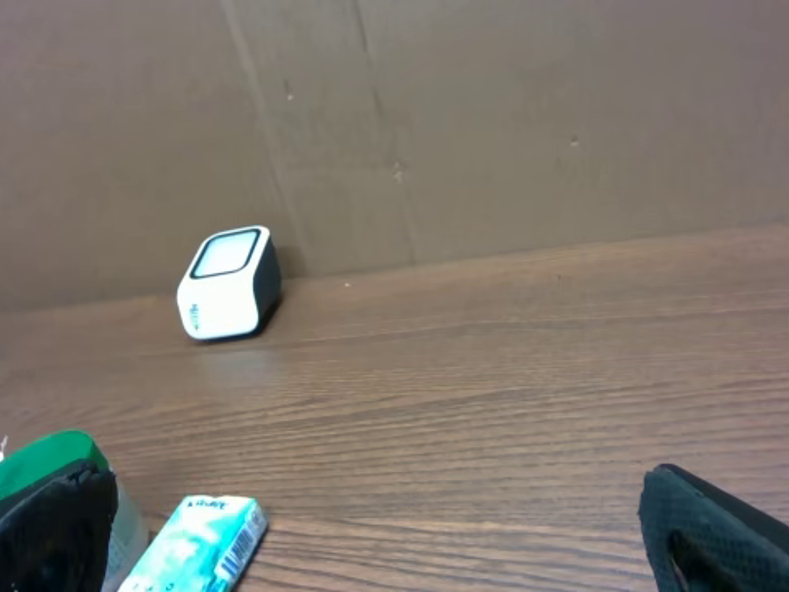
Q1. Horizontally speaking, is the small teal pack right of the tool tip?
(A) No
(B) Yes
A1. (A) No

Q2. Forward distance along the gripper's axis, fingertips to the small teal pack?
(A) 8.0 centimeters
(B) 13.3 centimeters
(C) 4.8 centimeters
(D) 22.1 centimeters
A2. (B) 13.3 centimeters

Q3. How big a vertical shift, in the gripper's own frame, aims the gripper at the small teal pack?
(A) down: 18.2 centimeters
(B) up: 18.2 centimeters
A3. (A) down: 18.2 centimeters

